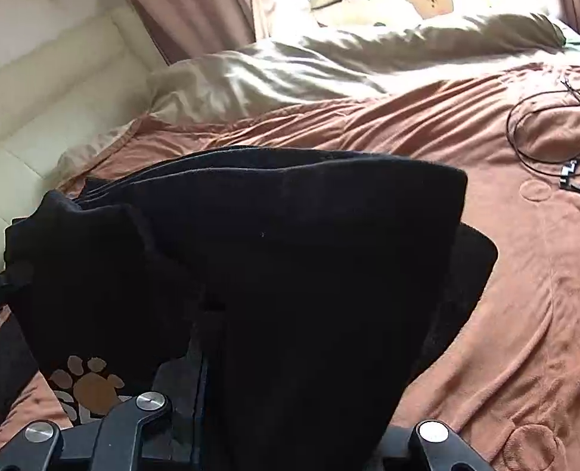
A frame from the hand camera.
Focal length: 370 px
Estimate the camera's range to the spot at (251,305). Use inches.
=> 3.6in
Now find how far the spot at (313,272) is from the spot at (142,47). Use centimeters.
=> 188.1cm
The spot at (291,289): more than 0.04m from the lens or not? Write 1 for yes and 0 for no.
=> 1
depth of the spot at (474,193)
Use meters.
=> 0.479m
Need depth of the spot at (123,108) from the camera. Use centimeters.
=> 143.5cm
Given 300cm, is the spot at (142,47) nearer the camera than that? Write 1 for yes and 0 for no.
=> 1
